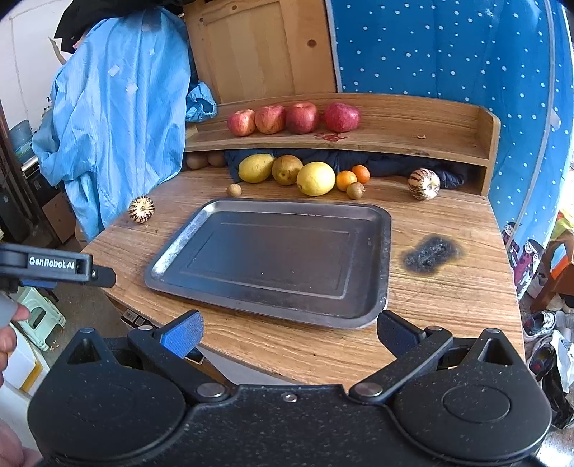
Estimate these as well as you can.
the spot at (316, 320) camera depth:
9.2 inches
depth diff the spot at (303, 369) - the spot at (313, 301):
-2.2 inches
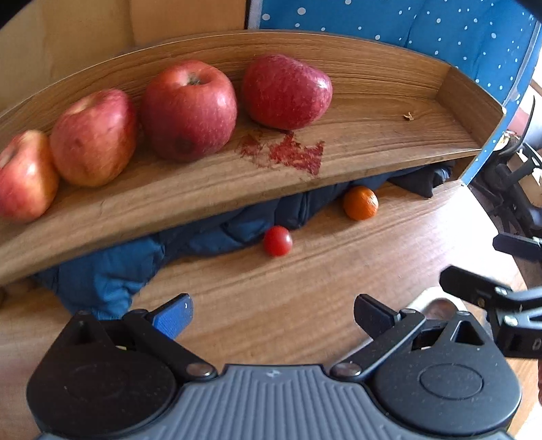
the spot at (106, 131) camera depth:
4.6 inches
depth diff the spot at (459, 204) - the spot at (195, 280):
3.1 inches
